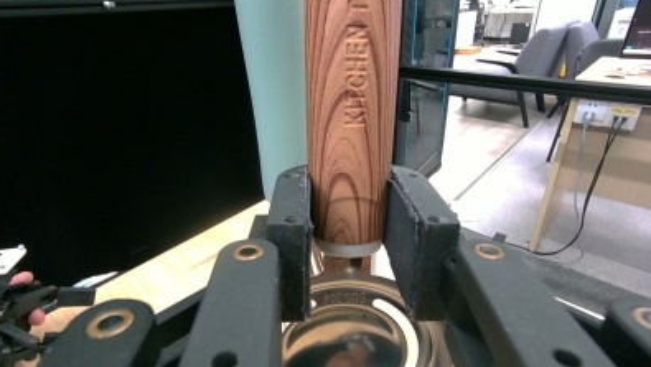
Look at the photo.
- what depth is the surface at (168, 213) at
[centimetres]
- roughly 129.6 cm
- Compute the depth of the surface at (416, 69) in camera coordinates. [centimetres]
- roughly 116.3 cm
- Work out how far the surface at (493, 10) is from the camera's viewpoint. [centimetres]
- roughly 420.8 cm
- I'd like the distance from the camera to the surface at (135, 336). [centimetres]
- roughly 5.4 cm
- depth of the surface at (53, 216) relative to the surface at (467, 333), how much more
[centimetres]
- roughly 95.8 cm
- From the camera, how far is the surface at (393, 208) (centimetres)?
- roughly 9.4 cm
